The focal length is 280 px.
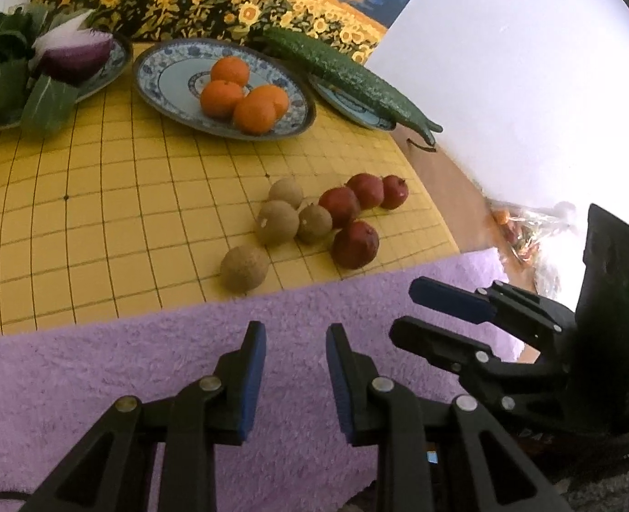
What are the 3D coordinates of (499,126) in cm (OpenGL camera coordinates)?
(35.7, 24.3, -40.5)

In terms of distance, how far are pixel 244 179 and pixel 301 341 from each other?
115mm

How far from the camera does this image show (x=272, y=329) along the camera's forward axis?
5.65 inches

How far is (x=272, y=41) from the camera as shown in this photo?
0.820 feet

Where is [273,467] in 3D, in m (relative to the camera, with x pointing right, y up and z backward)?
(-0.018, -0.102, -0.106)

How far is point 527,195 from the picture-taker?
0.477 metres

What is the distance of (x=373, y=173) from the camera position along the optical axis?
0.283m

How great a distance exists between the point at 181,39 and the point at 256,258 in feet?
0.833

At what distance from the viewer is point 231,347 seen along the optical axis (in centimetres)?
12.8

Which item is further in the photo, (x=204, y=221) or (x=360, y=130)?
(x=360, y=130)

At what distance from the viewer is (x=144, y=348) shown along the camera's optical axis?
10.6 centimetres

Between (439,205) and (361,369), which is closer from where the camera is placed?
(361,369)

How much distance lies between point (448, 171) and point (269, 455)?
495mm

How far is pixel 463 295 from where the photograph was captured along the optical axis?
0.151 m

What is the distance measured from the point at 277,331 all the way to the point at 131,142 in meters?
0.157

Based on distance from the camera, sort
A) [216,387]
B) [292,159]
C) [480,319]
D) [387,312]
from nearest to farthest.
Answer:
1. [216,387]
2. [480,319]
3. [387,312]
4. [292,159]

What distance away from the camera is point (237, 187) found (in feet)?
0.592

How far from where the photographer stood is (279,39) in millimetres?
247

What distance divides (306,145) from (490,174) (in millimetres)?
457

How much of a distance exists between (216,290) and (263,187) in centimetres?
8.6

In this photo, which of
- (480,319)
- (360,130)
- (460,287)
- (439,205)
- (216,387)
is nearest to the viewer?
(216,387)

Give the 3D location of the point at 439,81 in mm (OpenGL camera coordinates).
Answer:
(229, 306, -391)
